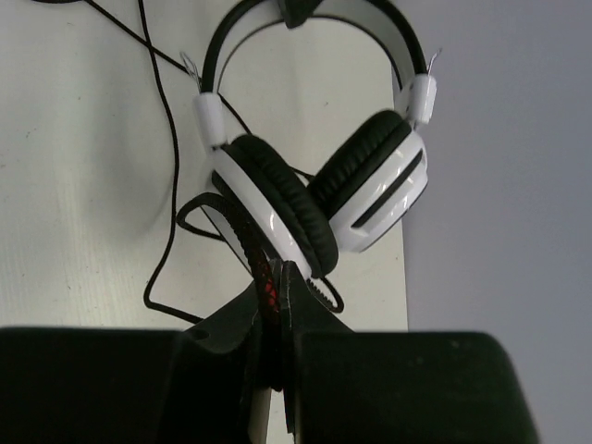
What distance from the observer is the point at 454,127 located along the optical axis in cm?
58.0

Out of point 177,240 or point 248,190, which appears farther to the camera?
point 177,240

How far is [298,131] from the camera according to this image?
1.666 ft

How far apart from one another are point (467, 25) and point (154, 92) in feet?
1.54

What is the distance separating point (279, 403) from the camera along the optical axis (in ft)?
0.19

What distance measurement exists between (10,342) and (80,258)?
36.1cm

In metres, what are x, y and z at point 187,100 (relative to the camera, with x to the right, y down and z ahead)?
(-0.123, -0.143, 0.407)

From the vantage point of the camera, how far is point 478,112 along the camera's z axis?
54.8cm

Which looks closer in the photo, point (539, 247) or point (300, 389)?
point (300, 389)

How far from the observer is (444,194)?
609mm

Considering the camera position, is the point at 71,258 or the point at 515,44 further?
the point at 515,44

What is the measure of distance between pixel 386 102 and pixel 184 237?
0.42 m

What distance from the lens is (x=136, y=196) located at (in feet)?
1.23

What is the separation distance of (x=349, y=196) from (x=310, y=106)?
35.2 centimetres

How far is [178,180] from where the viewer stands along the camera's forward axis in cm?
40.3

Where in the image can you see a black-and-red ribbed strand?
(269, 278)

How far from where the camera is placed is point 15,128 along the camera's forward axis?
0.31m

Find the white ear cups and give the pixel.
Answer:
[314,185]

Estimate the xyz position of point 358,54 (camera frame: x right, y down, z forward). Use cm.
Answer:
(10.0, -28.0, 58.1)
